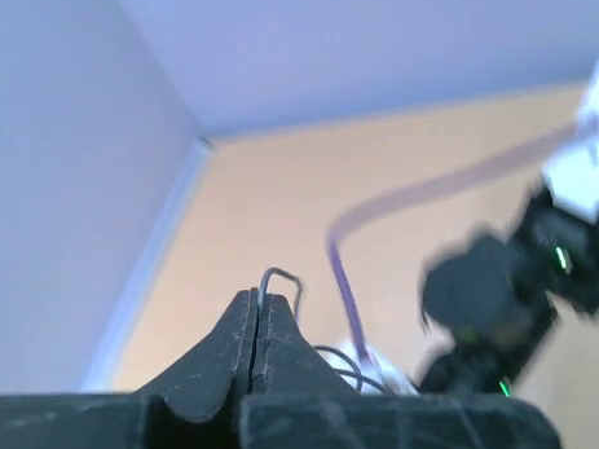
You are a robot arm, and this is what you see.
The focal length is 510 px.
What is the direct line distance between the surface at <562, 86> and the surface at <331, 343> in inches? 21.2 inches.
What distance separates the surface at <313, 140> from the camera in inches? 37.3 inches.
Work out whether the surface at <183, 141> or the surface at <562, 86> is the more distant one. The surface at <183, 141>.
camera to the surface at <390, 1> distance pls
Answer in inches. 29.8 inches.
